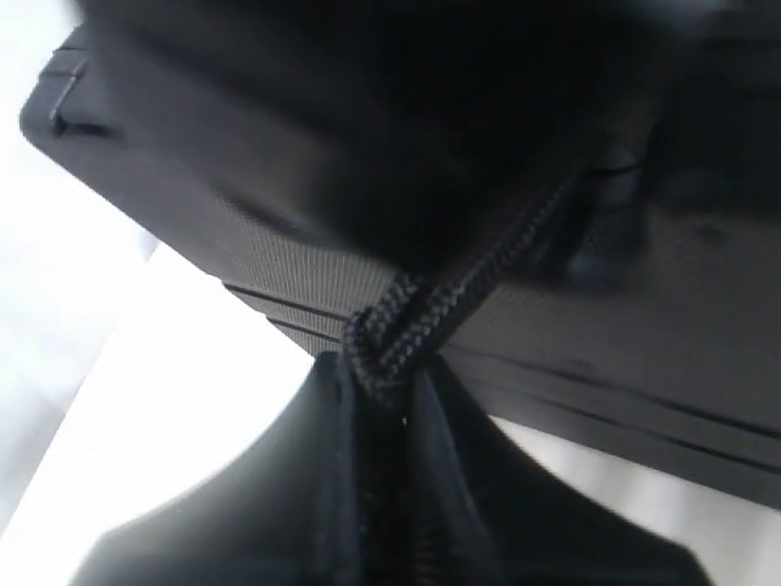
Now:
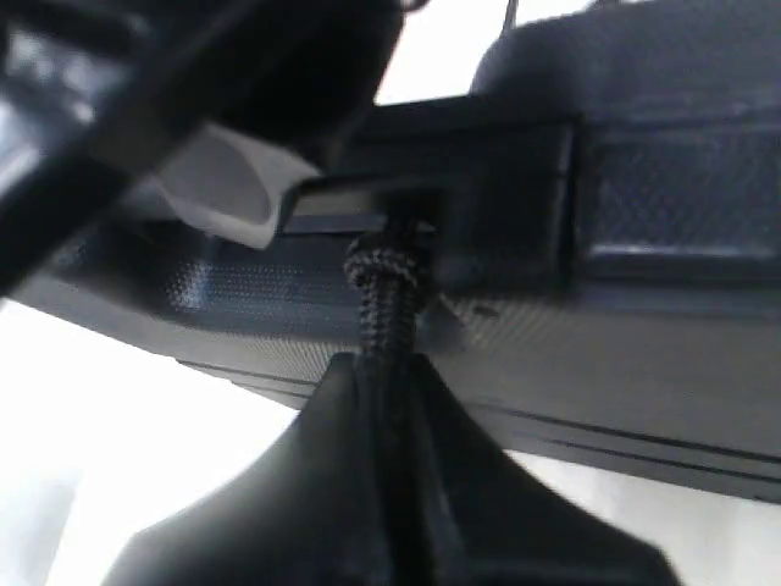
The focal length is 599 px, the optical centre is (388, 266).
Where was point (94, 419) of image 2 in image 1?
[98, 342]
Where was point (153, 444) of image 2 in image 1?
[159, 376]
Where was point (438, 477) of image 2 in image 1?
on the gripper
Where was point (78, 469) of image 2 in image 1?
[75, 389]
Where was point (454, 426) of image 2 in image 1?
on the gripper
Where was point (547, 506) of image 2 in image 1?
on the gripper
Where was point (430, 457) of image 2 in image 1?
on the gripper
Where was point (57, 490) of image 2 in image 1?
[49, 407]
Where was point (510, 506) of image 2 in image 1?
on the gripper
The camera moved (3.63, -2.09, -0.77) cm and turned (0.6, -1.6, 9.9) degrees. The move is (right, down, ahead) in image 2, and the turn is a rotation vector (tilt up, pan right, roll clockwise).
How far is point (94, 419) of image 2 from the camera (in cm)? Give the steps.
Match in image 1: (98, 342)
Lens distortion: small
Without the rotation = (98, 342) rotated by (-0.6, 1.6, -9.9) degrees = (135, 394)
Parallax in x = 135 − 94 = 41 px
Pixels from centre = 135 − 388 = -253 px
Depth = (focal length × move right − pixels from centre × move ahead) / parallax = (599 × 3.63 − (-253) × (-0.77)) / 41 = (2174.37 − 194.81) / 41 = 1979.56 / 41 = 48.3 cm
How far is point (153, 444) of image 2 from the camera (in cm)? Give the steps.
Match in image 1: (159, 376)
Lens distortion: small
Without the rotation = (159, 376) rotated by (-0.6, 1.6, -9.9) degrees = (200, 417)
Parallax in x = 200 − 153 = 47 px
Pixels from centre = 200 − 388 = -188 px
Depth = (focal length × move right − pixels from centre × move ahead) / parallax = (599 × 3.63 − (-188) × (-0.77)) / 47 = (2174.37 − 144.76) / 47 = 2029.61 / 47 = 43.2 cm
